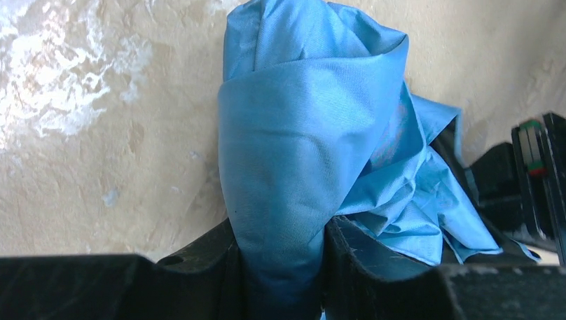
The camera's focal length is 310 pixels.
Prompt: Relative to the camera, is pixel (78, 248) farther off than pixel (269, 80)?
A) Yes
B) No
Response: A

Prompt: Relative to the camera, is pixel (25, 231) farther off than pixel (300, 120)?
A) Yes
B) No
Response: A

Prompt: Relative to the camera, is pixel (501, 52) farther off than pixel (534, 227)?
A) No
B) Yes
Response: B

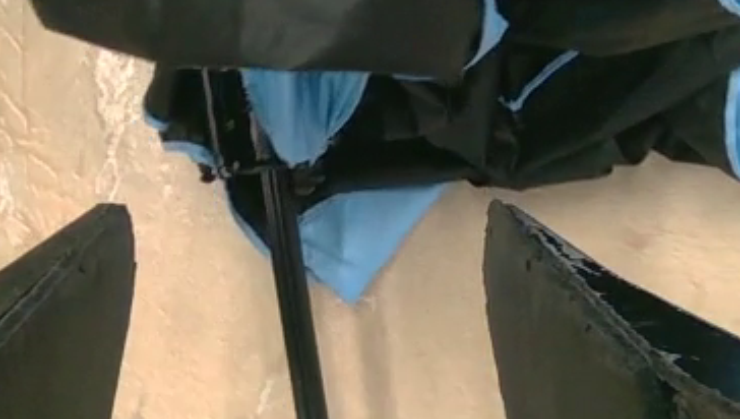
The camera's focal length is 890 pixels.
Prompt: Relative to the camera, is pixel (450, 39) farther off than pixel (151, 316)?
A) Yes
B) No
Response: B

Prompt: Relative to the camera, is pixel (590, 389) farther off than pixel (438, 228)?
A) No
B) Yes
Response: A

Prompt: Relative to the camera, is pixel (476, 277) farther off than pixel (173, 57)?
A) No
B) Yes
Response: B

